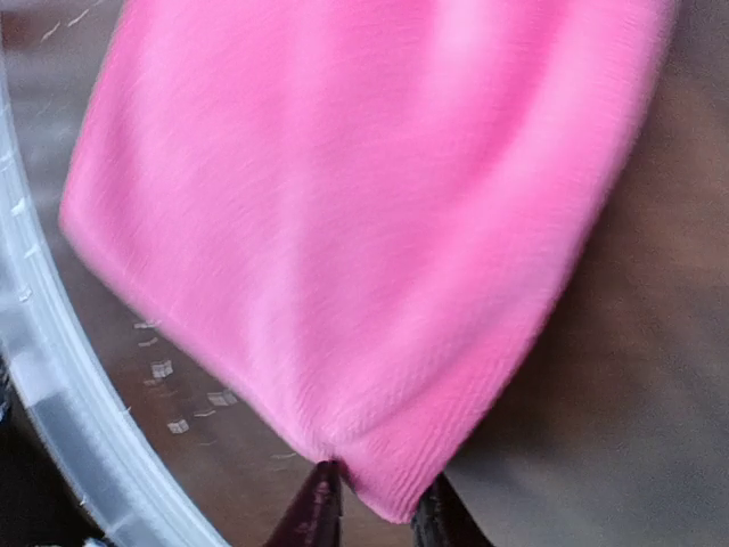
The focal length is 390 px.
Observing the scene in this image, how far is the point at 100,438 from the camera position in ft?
0.827

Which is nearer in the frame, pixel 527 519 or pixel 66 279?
pixel 527 519

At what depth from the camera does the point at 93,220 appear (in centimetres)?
12.6

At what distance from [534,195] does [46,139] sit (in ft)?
0.891

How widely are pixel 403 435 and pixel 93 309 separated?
0.195m

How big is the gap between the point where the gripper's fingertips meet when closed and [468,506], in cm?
3.4

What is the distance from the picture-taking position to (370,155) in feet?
0.269

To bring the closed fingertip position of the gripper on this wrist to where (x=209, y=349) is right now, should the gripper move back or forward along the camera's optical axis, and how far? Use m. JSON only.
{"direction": "forward", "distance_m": 0.027}

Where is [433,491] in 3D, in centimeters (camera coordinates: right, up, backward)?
(1.4, -4.8, -7.4)

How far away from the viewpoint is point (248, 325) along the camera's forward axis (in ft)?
0.355

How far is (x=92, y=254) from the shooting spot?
0.131 metres

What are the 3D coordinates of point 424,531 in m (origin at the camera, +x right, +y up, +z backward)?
(0.012, -0.060, -0.074)

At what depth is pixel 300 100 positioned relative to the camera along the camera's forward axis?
0.085 metres

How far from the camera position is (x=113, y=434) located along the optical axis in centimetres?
22.9

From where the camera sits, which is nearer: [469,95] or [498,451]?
[469,95]

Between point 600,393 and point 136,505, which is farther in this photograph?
point 136,505

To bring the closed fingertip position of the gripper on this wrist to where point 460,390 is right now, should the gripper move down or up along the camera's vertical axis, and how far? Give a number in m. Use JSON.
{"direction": "up", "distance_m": 0.028}

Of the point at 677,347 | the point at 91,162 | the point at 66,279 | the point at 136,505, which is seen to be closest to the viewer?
the point at 677,347

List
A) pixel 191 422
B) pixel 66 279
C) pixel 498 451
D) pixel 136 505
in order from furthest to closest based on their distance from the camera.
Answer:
pixel 136 505, pixel 66 279, pixel 191 422, pixel 498 451

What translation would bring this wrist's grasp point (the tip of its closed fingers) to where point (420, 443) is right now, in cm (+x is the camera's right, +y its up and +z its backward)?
(1.0, 1.4, 0.9)

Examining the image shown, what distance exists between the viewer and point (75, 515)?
580mm

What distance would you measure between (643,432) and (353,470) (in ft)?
0.241

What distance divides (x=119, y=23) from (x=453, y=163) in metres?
0.158

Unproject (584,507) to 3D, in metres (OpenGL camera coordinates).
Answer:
(0.061, -0.067, -0.083)

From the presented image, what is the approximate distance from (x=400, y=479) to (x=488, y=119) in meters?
0.083

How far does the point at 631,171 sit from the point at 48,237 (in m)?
0.308

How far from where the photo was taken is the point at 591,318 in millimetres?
73
